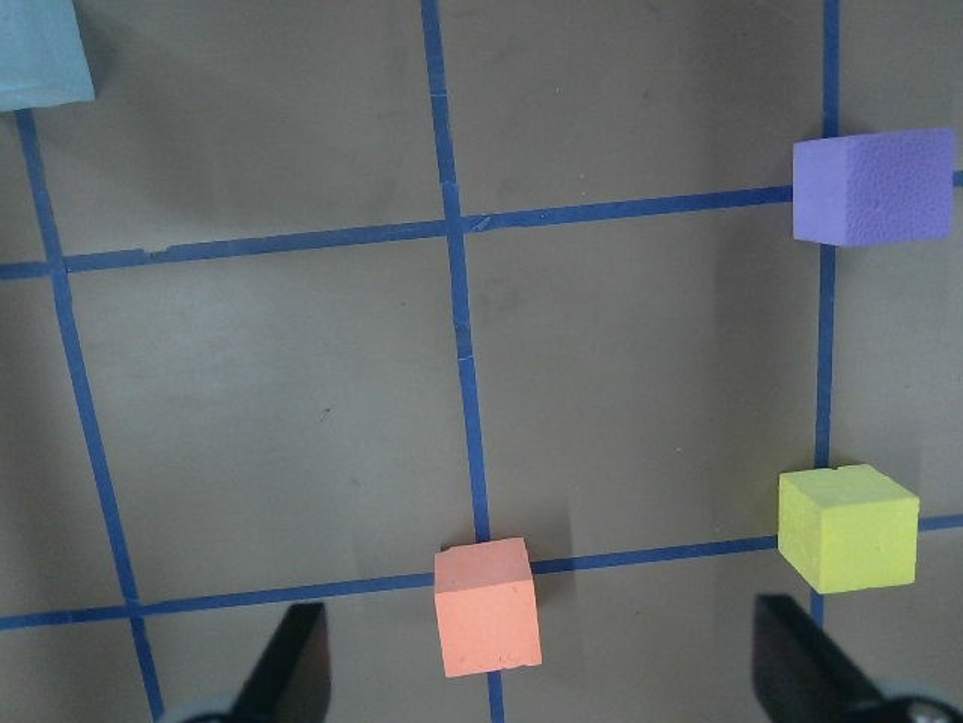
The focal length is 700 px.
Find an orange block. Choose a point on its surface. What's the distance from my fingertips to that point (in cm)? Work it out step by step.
Where the fingertips would meet: pixel (536, 613), depth ~ 16.0 cm
Orange block: pixel (483, 580), depth ~ 43.2 cm
Forward = object depth - fingertip depth = 43.2 - 16.0 = 27.2 cm
Right of the fingertips ~ -1.2 cm
Down from the fingertips ~ 7.8 cm
Straight-line distance = sqrt(forward**2 + right**2 + down**2) = sqrt(27.2**2 + (-1.2)**2 + 7.8**2) = 28.3 cm
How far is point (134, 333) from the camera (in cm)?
44.0
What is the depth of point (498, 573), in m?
0.440
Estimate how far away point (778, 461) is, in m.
0.479
